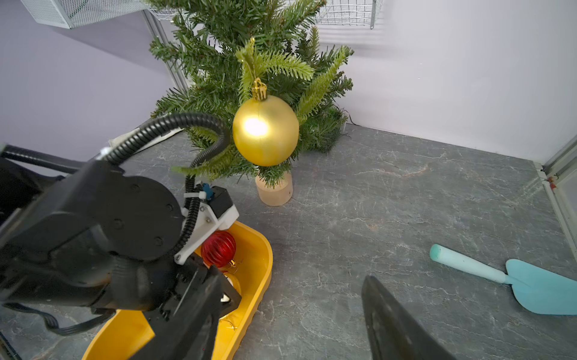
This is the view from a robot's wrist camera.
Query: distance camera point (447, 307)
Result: 30.0cm
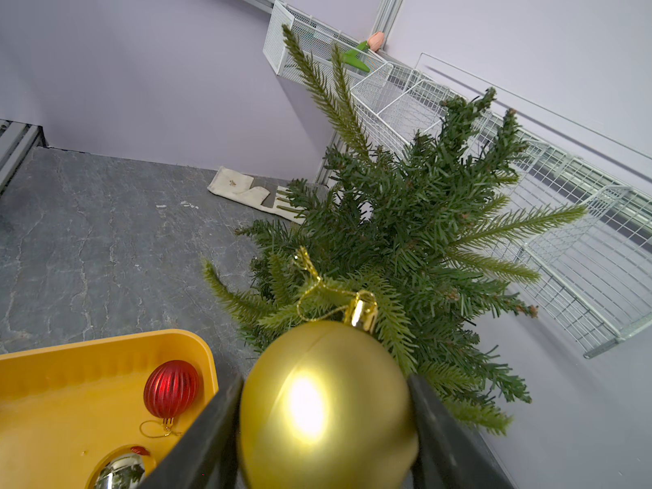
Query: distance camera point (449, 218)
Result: 18.8cm
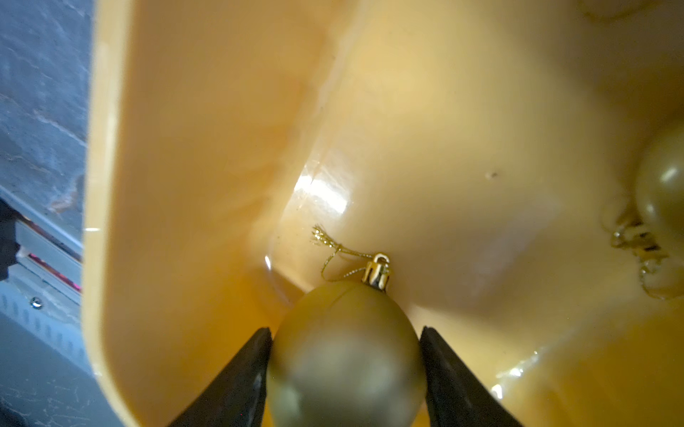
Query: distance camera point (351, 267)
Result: 11.2cm
